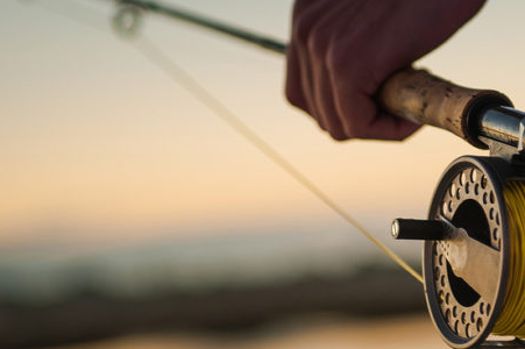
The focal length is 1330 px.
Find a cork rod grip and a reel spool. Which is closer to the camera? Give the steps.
Cork rod grip: at (437, 101), depth ~ 71.4 cm
Reel spool: at (502, 256), depth ~ 64.3 cm
Comparison: 64.3 < 71.4
Closer: reel spool
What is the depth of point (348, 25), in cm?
72.8
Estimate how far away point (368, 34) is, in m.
0.723
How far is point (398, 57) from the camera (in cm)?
72.9
